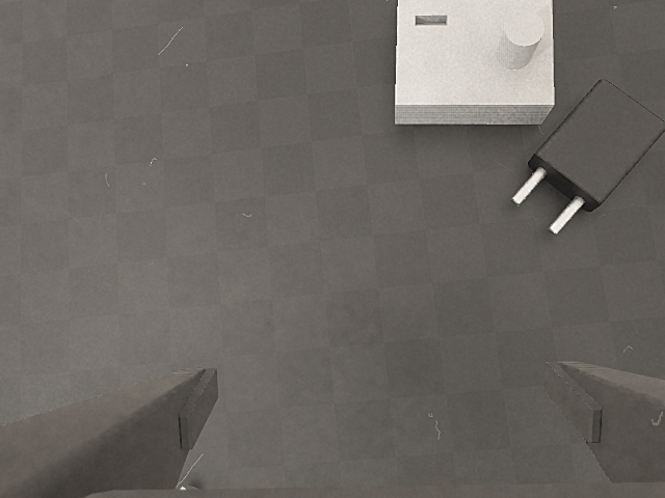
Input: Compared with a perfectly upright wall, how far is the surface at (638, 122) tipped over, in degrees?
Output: 90 degrees
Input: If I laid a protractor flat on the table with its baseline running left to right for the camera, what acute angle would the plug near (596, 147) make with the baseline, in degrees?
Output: 48 degrees
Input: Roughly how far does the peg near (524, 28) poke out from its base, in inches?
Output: 0.7 inches
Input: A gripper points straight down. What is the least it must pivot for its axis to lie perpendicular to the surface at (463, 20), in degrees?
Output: 0 degrees
